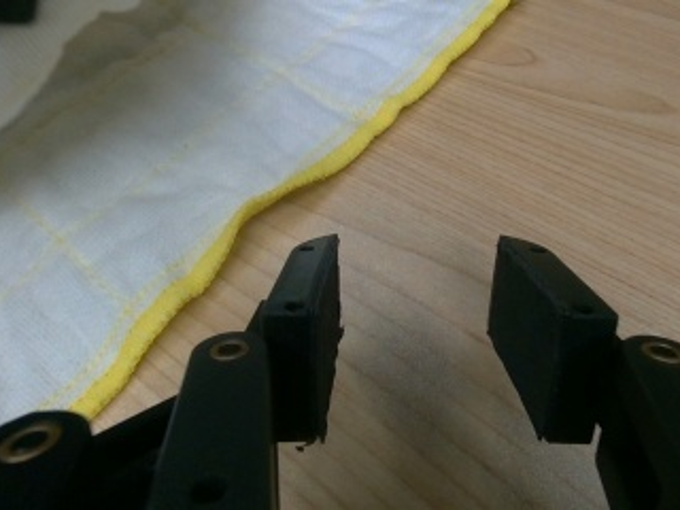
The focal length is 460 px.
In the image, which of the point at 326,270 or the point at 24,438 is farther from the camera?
the point at 326,270

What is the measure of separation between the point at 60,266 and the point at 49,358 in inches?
1.10

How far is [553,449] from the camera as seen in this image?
10.3cm

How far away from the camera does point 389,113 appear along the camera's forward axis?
157mm

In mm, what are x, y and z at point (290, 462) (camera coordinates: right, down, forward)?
(-11, 48, 108)

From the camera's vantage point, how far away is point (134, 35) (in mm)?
192

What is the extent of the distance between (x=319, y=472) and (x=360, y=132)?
0.103 m

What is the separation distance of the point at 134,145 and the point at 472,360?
0.130m

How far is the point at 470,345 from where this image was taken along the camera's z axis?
0.386 ft

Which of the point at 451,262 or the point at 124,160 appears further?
the point at 124,160

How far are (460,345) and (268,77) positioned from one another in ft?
0.389

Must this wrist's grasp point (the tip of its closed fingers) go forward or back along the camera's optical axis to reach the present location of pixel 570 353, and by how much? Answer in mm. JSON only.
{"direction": "back", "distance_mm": 45}

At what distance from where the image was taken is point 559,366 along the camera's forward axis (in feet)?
0.221

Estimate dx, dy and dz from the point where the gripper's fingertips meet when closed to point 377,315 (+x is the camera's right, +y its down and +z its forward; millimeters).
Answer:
(-6, 10, 12)

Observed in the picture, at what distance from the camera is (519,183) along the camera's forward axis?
0.141 m

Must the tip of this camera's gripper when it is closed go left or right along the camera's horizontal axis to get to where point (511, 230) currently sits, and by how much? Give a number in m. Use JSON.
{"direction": "right", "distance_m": 0.034}

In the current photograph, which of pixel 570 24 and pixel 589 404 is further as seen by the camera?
pixel 570 24

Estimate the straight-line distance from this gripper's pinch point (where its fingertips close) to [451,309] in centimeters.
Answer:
2.0

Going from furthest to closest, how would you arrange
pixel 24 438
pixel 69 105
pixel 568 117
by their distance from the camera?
pixel 69 105 → pixel 568 117 → pixel 24 438

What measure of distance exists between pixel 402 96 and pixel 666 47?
10.6 cm

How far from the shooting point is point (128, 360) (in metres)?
0.122

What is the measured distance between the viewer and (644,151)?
144mm

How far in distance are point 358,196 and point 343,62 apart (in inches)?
2.33

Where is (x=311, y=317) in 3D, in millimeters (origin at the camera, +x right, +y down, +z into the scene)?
(-4, 10, 73)

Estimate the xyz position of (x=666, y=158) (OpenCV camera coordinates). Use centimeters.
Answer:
(10.6, -3.1, 14.2)

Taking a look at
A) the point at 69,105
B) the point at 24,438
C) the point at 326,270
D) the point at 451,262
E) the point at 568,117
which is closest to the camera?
the point at 24,438

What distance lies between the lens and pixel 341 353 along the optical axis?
0.394 ft
